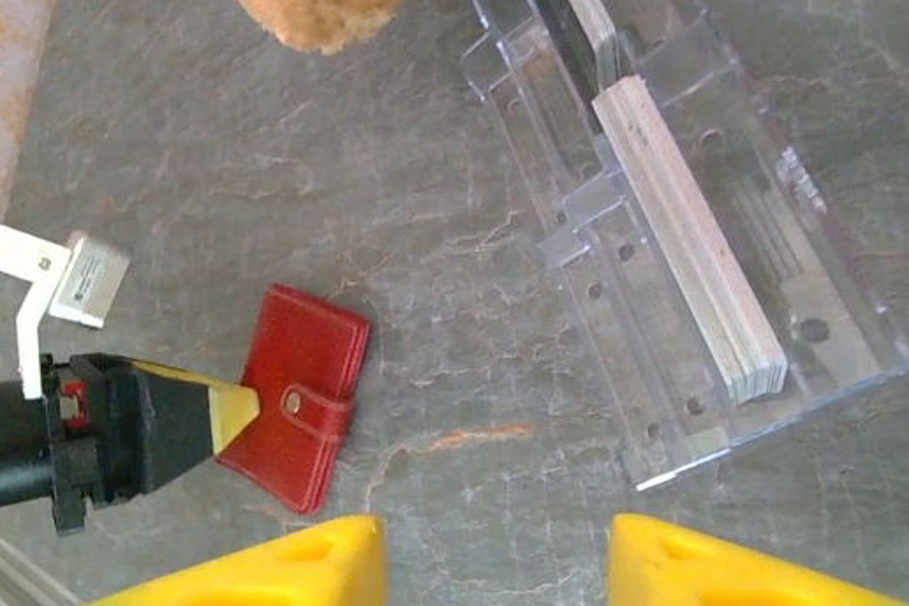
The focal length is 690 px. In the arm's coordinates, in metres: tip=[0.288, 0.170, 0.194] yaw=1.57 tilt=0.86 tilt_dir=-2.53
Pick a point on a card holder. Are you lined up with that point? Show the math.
Card holder: at (298, 393)
Where the gripper would land if it went straight down: (783, 481)
Error right in the image ≈ -0.230 m
Error up in the image ≈ 0.038 m
Image right, in the arm's axes = (cos(yaw), sin(yaw)) = (cos(1.57), sin(1.57)) = (0.001, 1.000)
Image up, in the arm's axes = (-sin(yaw), cos(yaw)) = (-1.000, 0.001)
Move = error right × image right + error up × image up = -0.230 × (0.001, 1.000) + 0.038 × (-1.000, 0.001) = (-0.038, -0.230) m
Target = tip + move = (0.288, 0.170) + (-0.038, -0.230) = (0.250, -0.060) m
Length of the move = √((-0.038)² + (-0.230)²) = 0.233 m
Lined up (within 0.02 m)? 0.233 ≥ 0.02, so no
